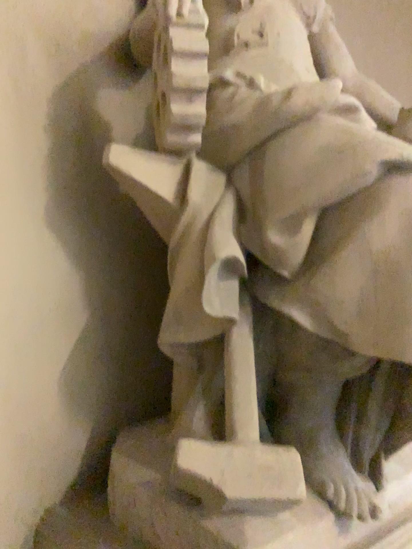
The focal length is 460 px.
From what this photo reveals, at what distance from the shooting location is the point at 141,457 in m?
1.57

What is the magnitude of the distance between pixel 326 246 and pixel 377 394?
50 cm

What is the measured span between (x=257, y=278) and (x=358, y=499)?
0.76 m

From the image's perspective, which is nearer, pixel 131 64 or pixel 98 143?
pixel 98 143

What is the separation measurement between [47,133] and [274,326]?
1.10 m

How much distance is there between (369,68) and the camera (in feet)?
10.8

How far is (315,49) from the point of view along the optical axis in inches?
91.7

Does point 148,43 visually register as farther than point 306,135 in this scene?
Yes

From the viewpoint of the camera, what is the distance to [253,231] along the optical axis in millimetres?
1604

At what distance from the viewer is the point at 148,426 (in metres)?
1.83

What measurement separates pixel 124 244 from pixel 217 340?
75 centimetres

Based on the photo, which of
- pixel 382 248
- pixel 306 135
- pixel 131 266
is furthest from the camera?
pixel 131 266

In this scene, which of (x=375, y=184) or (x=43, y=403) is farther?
(x=43, y=403)

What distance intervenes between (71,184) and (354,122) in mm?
1079

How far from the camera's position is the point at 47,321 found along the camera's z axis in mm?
1697

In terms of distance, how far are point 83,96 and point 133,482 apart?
59.0 inches

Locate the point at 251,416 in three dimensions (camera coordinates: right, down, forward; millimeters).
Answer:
(129, 418, 1350)

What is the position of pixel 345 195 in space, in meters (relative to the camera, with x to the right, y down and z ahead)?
(0.41, -0.23, 1.36)

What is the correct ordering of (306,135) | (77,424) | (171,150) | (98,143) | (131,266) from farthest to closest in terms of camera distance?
(131,266)
(98,143)
(77,424)
(171,150)
(306,135)

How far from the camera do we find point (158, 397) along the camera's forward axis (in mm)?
2262

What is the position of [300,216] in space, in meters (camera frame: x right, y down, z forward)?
(0.28, -0.17, 1.41)

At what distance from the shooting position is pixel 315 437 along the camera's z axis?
1.54 m

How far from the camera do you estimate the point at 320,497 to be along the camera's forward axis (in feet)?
4.68
